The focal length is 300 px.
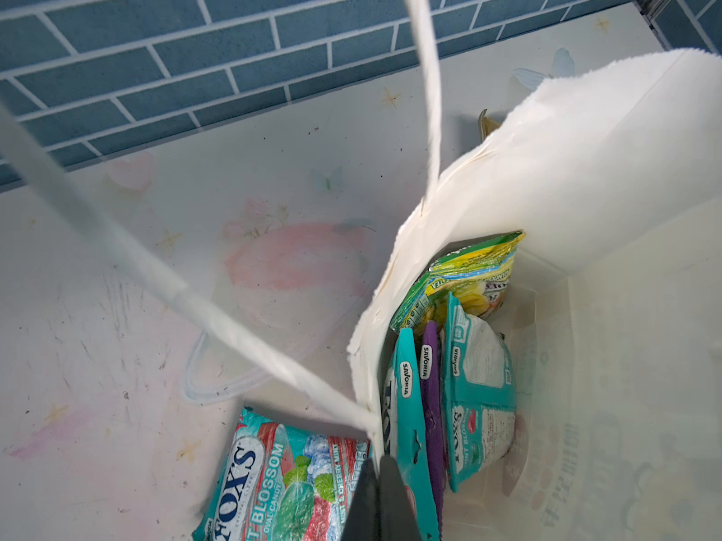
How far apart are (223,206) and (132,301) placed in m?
0.140

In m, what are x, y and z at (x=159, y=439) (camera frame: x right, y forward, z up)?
(-0.207, 0.313, -0.164)

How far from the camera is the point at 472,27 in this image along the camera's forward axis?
0.468 m

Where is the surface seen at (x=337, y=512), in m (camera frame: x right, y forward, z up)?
(-0.021, 0.264, -0.208)

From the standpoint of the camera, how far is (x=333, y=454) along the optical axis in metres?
0.283

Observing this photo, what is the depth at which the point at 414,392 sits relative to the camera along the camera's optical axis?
198mm

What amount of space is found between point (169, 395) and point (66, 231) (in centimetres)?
21.8

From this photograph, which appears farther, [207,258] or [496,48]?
[496,48]

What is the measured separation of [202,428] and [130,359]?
106 millimetres

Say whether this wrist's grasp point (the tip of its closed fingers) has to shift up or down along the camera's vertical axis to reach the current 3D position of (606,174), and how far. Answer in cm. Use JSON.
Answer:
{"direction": "up", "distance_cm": 10.3}

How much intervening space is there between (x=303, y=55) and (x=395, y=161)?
16.5 cm

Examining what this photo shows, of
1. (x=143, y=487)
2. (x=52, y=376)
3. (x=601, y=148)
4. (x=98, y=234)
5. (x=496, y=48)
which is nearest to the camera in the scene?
(x=601, y=148)

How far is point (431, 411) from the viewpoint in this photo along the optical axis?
209mm

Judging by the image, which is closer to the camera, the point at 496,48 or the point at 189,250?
the point at 189,250

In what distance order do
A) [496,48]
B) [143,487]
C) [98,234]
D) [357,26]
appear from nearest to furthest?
1. [143,487]
2. [98,234]
3. [357,26]
4. [496,48]

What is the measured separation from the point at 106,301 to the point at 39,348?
0.246ft

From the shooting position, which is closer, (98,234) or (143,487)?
(143,487)

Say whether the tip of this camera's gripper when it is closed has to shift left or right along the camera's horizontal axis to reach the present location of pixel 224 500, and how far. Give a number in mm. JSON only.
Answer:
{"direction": "left", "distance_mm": 126}

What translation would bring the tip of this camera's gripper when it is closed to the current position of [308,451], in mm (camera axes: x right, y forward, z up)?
(-53, 191, -104)

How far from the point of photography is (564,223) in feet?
0.641

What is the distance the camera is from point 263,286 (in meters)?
0.360

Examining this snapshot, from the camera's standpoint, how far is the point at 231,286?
35.9 cm

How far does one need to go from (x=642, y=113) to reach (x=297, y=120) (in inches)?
14.96

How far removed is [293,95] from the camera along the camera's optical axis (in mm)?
452

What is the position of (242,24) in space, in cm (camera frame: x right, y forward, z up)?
(-12.4, 34.8, 24.1)

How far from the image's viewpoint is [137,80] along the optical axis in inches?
14.12

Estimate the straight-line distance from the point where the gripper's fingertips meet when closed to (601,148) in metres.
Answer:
0.162
